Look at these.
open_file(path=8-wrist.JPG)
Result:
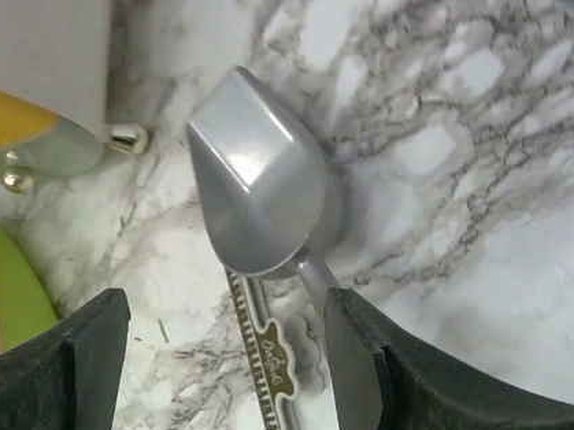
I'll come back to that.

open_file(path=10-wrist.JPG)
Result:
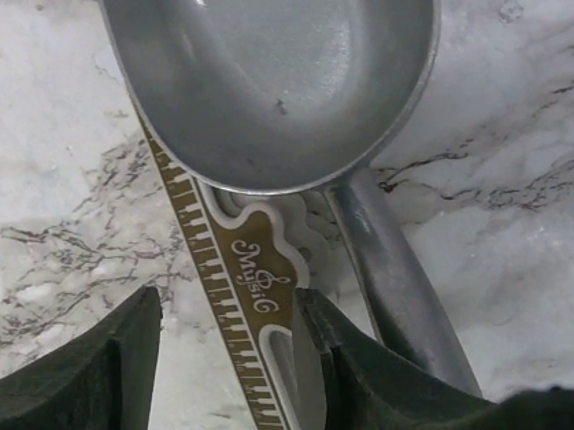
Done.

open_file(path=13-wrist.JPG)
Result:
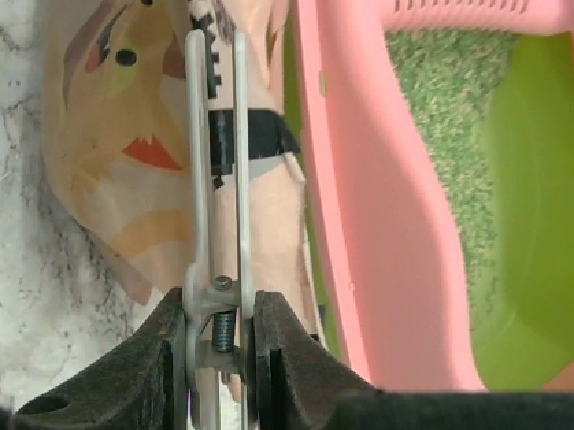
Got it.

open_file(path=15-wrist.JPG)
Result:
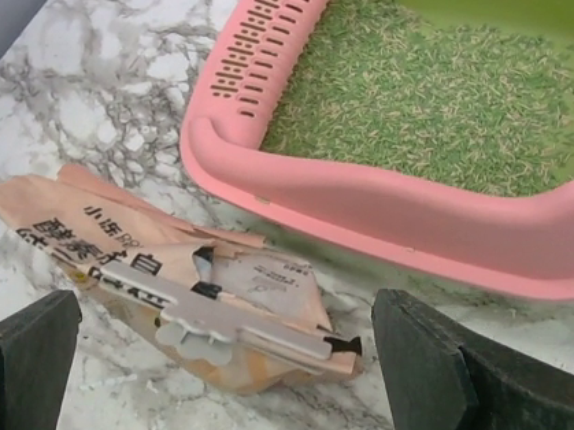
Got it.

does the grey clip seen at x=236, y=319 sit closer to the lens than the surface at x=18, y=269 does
Yes

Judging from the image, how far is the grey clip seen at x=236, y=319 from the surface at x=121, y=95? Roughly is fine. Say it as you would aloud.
Forty-two centimetres

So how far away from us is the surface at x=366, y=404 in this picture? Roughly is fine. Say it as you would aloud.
Forty-two centimetres

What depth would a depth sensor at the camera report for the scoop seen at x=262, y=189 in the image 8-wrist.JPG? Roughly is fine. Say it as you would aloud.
Thirty centimetres

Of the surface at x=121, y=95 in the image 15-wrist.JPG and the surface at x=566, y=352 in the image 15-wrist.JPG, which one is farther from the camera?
The surface at x=121, y=95 in the image 15-wrist.JPG

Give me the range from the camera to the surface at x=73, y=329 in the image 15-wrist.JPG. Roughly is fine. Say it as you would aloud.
Fourteen centimetres

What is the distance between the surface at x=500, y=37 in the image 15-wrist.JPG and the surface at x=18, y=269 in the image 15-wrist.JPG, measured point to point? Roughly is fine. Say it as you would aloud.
Fifty-three centimetres

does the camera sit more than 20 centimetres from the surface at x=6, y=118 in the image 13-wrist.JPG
Yes

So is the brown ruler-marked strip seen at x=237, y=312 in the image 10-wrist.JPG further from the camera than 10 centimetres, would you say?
Yes

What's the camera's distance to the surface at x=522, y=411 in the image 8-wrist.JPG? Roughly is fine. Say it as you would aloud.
Seven centimetres

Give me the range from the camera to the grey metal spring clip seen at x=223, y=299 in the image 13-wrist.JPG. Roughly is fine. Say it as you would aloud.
Thirteen centimetres

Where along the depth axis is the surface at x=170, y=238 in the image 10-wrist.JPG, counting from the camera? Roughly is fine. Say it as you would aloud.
Nineteen centimetres

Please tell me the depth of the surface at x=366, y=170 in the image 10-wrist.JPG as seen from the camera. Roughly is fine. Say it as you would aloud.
Fifteen centimetres

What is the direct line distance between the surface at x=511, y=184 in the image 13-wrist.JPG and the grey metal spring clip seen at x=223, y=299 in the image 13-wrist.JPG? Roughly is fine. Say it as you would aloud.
Forty-four centimetres

